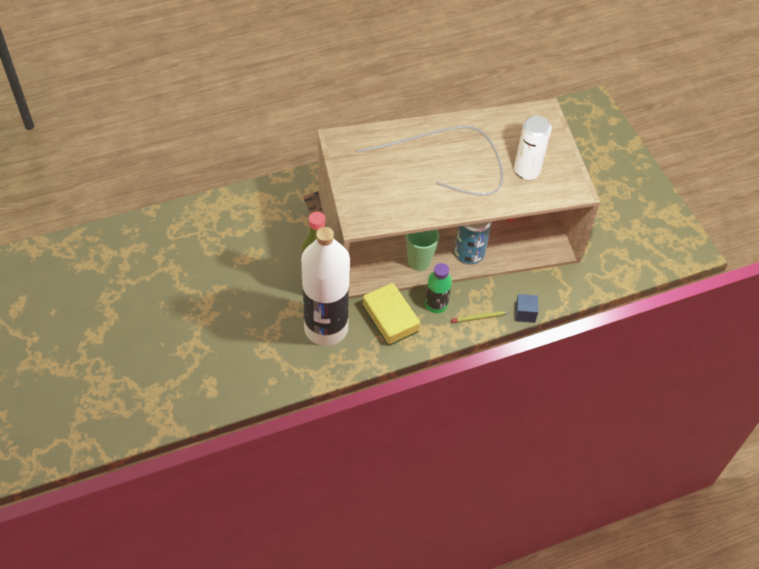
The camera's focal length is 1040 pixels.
the sponge seen at <390, 314>, width
1: 0.08 m
2: 0.04 m
1
Length of the sponge seen at <390, 314> (longest side)?
1: 0.18 m
2: 0.12 m
2
What is the distance between the camera and the sponge seen at <390, 314>?
1: 2.07 m
2: 1.36 m
1
